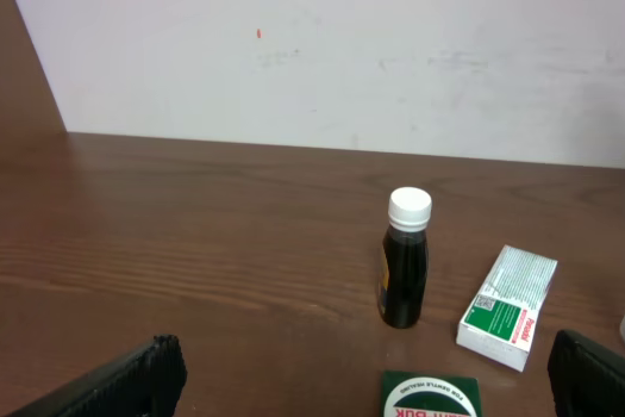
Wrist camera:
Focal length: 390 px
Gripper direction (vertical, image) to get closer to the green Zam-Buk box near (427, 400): down.
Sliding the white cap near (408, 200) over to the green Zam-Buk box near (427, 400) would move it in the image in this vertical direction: down.
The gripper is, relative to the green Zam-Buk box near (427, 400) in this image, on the left.
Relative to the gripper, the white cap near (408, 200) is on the right.
